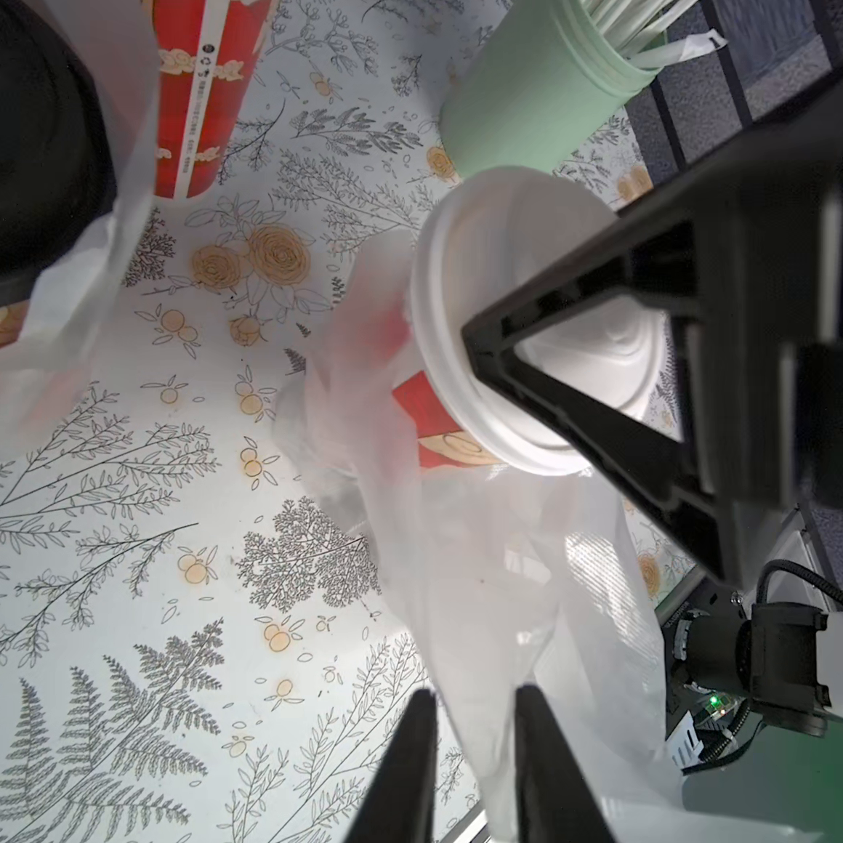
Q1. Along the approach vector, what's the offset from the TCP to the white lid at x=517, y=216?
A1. 82 millimeters

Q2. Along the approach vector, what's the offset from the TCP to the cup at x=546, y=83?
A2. 342 millimeters

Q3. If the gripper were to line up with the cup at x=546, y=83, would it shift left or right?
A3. right

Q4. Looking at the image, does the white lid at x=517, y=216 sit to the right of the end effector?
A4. yes

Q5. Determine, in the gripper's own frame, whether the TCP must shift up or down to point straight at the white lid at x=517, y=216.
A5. up

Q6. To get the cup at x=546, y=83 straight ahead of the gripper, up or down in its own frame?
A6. up

